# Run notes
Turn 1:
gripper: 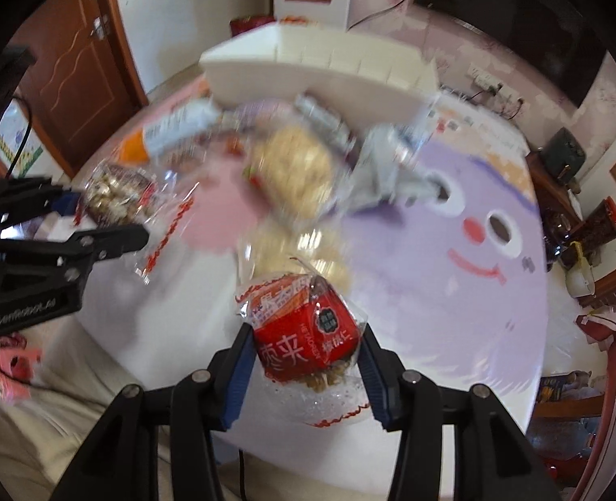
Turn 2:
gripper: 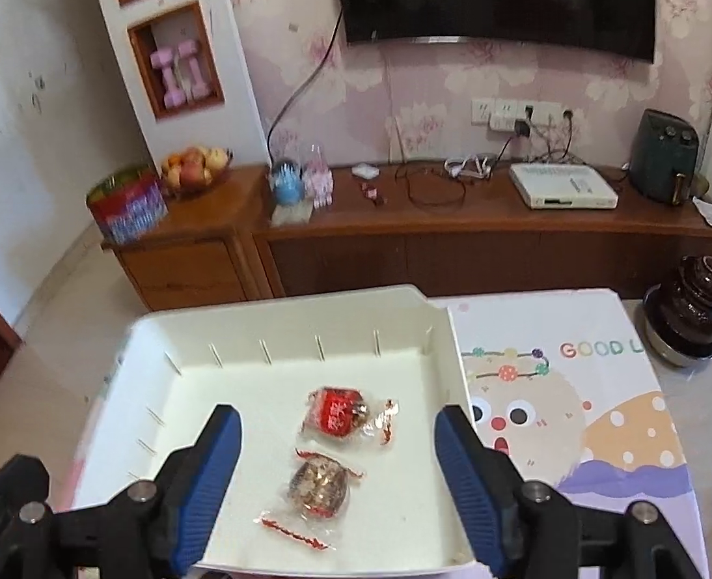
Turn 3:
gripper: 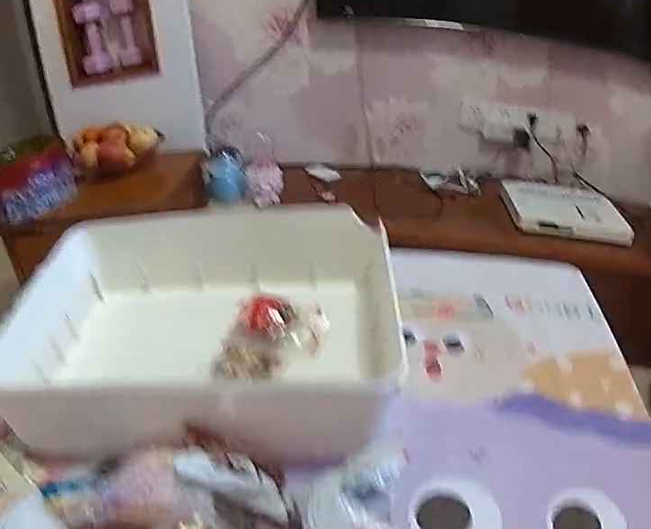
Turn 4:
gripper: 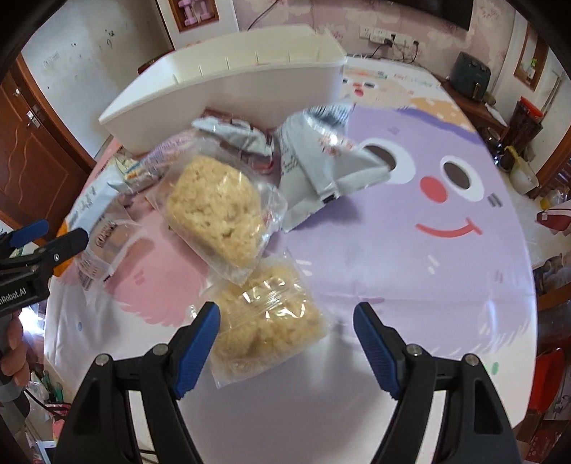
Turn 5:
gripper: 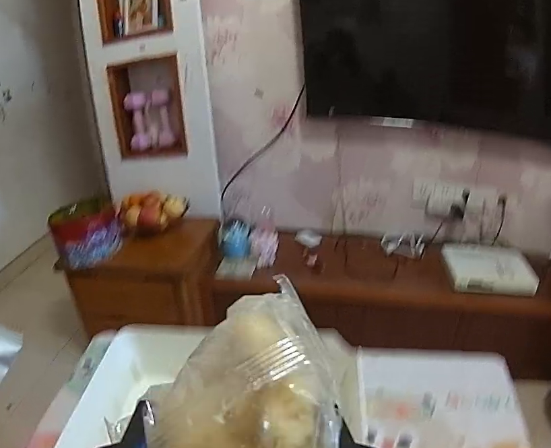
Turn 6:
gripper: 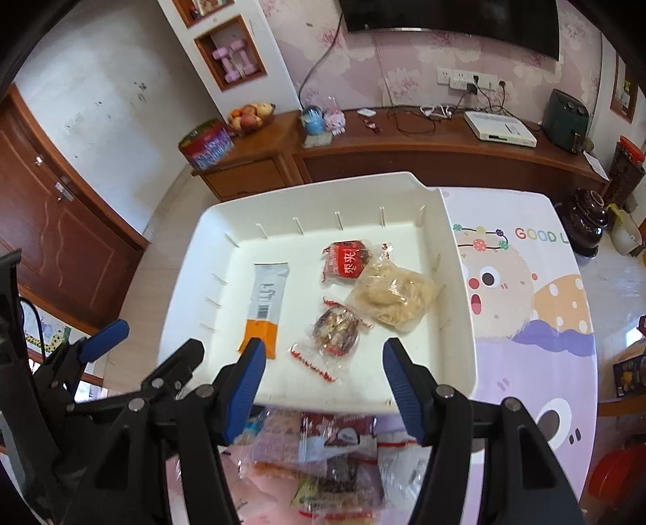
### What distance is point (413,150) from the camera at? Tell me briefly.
Looks like 890 millimetres.

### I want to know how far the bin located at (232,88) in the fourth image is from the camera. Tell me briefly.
Estimated at 178 millimetres.

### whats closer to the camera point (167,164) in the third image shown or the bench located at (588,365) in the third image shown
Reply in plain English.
Going with the bench located at (588,365) in the third image shown.

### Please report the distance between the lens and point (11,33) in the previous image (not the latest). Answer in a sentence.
The camera is 2012 millimetres from point (11,33) in the previous image (not the latest).

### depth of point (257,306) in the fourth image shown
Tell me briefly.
127 millimetres, roughly.

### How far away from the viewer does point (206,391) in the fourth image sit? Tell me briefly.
124 millimetres from the camera.

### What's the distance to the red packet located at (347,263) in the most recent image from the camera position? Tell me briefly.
284 millimetres.

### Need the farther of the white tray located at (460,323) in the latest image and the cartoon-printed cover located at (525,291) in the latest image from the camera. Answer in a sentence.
The cartoon-printed cover sits farther back.

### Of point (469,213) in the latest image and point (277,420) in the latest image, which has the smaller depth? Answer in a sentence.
Point (277,420) in the latest image is closer to the camera.

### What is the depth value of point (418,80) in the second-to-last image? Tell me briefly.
Roughly 1275 millimetres from the viewpoint.

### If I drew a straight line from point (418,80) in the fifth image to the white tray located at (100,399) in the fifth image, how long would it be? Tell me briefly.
Looks like 1298 millimetres.

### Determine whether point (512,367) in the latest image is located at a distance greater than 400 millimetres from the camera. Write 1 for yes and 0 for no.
0

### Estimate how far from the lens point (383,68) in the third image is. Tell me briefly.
Depth: 1483 millimetres.

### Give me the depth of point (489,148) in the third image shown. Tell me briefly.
Looks like 1560 millimetres.

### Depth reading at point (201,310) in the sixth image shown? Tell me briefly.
300 millimetres or so.

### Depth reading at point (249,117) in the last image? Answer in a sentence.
Point (249,117) in the last image sits about 925 millimetres away.

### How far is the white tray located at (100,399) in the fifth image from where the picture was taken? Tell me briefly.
About 428 millimetres.

